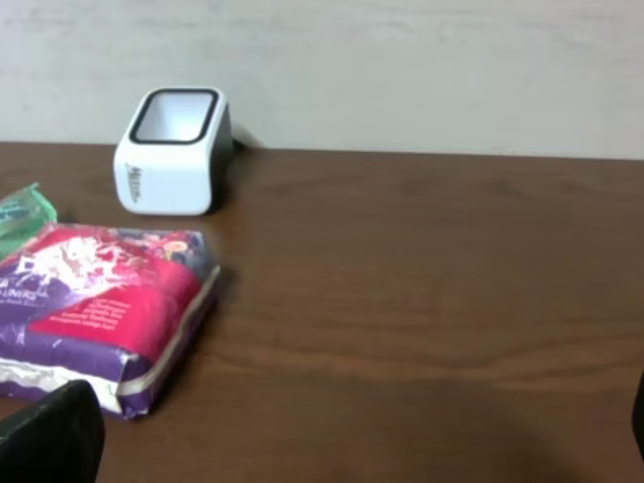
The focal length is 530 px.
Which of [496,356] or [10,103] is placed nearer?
[496,356]

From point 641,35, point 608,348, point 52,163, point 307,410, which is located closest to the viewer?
point 307,410

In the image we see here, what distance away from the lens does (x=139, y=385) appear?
0.29 metres

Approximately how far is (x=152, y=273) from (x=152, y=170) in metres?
0.17

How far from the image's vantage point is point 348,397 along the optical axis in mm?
309

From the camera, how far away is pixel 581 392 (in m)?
0.30

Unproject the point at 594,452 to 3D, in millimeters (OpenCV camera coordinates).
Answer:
(142, 110, 267)

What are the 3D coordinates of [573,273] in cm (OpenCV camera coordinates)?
(19.4, 2.4, 39.5)

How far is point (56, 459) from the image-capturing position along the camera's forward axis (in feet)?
0.27

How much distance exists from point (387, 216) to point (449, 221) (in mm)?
56

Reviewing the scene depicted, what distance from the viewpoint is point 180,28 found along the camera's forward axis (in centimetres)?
56.3

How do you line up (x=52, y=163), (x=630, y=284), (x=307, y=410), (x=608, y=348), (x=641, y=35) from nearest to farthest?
(x=307, y=410), (x=608, y=348), (x=630, y=284), (x=641, y=35), (x=52, y=163)

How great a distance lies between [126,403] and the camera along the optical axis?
292mm

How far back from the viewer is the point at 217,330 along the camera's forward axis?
36.4 centimetres

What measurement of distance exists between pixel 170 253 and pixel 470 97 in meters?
0.37

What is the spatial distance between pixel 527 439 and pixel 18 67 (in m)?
0.64

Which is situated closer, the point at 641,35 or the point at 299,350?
the point at 299,350

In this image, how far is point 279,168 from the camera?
1.886 feet

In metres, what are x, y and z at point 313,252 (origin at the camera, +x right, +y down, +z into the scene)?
(-0.005, 0.008, 0.439)

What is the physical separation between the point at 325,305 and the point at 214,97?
25.2cm

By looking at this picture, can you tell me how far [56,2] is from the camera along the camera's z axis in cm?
56.7

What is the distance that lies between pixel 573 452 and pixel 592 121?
40.5 centimetres

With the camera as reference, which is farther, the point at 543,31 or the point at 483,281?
the point at 543,31
